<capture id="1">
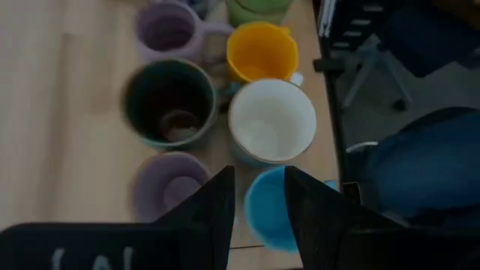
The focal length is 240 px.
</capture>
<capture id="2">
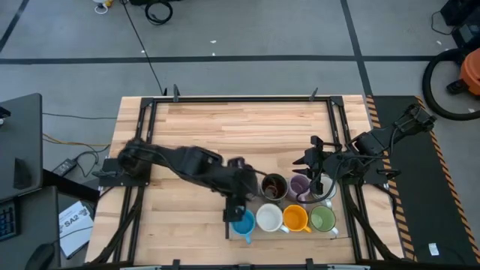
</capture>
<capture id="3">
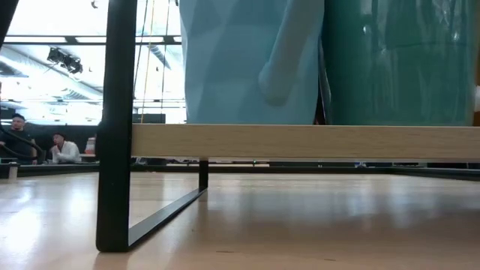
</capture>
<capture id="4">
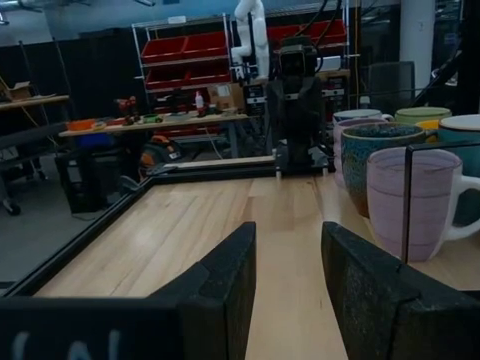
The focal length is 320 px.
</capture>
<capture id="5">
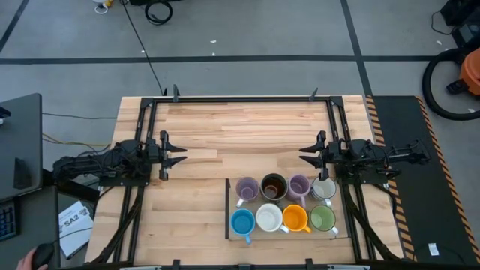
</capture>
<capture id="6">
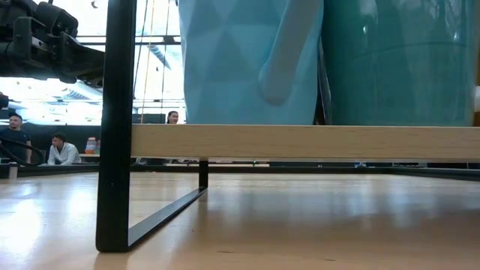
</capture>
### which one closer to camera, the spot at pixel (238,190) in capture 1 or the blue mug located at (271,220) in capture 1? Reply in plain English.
For the spot at pixel (238,190) in capture 1 versus the blue mug located at (271,220) in capture 1, closer to the camera is the blue mug located at (271,220) in capture 1.

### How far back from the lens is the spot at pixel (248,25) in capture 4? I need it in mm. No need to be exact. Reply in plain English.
Along the camera's viewing axis, the spot at pixel (248,25) in capture 4 is 2517 mm out.

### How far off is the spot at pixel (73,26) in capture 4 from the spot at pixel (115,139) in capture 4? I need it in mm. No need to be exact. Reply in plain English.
Measured point to point, the spot at pixel (115,139) in capture 4 and the spot at pixel (73,26) in capture 4 are 2102 mm apart.

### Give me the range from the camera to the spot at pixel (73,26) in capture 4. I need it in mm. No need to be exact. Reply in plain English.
From where the picture was taken, the spot at pixel (73,26) in capture 4 is about 4250 mm away.

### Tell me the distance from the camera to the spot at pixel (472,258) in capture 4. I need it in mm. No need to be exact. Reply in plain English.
The depth of the spot at pixel (472,258) in capture 4 is 310 mm.

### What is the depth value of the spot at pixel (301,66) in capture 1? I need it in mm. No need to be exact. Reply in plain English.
Judging by eye, the spot at pixel (301,66) in capture 1 is 457 mm from the camera.

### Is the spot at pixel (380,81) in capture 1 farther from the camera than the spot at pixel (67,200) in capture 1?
Yes.

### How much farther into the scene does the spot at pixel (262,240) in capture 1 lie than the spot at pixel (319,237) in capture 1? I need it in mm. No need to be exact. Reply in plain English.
From the viewpoint, the spot at pixel (262,240) in capture 1 is farther than the spot at pixel (319,237) in capture 1 by approximately 167 mm.

